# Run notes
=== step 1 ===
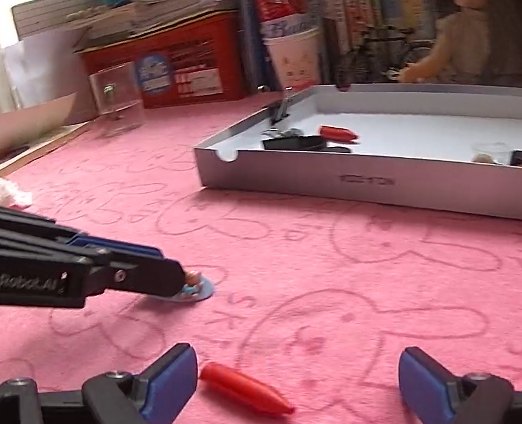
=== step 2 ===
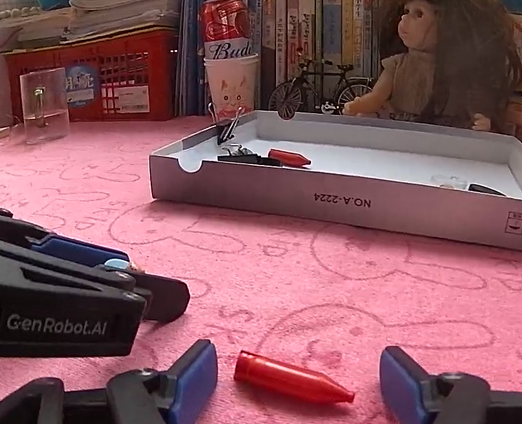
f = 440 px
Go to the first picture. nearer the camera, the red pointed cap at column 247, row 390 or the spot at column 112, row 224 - The red pointed cap at column 247, row 390.
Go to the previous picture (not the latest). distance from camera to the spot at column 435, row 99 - 45cm.
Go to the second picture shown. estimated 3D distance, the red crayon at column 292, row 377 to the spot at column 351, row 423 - 3cm.
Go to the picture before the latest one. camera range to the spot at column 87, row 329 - 23cm.
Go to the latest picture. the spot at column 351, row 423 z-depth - 14cm.
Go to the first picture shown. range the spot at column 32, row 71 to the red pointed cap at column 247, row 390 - 86cm.
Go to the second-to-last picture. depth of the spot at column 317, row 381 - 17cm.
